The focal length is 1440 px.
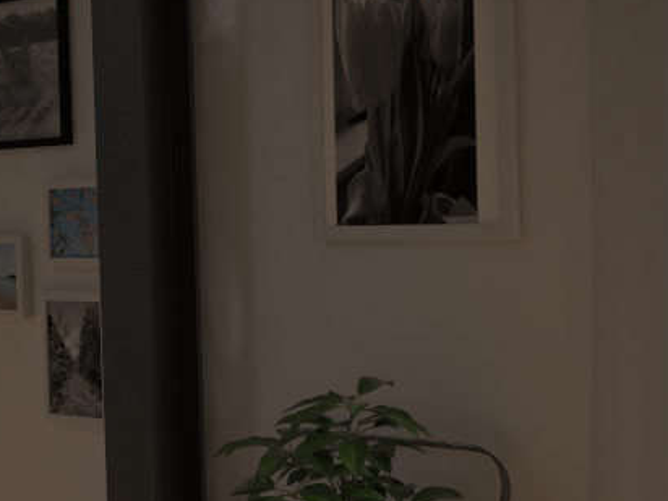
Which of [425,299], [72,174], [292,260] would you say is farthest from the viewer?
[72,174]

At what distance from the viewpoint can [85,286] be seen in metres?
2.99

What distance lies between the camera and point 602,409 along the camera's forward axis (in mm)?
2211

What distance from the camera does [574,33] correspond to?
7.48ft

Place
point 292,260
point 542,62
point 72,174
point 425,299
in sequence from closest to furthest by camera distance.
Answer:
point 542,62, point 425,299, point 292,260, point 72,174

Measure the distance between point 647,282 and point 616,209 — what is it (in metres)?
0.12

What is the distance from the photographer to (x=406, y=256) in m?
2.49

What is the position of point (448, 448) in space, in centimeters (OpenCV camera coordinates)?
(19, 33, 243)

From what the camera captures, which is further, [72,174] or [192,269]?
[72,174]

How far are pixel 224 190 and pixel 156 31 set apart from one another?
329 millimetres

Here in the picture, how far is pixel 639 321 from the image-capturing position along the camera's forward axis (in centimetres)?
220

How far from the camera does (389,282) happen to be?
2.52 meters

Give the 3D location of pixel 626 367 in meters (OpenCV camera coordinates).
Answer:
(0.44, 0.18, 2.19)

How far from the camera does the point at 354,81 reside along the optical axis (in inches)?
99.2

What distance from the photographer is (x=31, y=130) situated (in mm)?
3049

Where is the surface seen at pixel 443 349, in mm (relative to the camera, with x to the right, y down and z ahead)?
(186, 168, 2456)

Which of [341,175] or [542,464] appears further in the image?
[341,175]

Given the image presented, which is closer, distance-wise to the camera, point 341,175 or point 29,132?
point 341,175

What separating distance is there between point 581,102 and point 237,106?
720mm

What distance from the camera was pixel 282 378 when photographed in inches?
105

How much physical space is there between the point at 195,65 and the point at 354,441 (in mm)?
924

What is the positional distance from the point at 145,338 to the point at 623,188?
0.95m

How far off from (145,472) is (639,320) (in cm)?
99
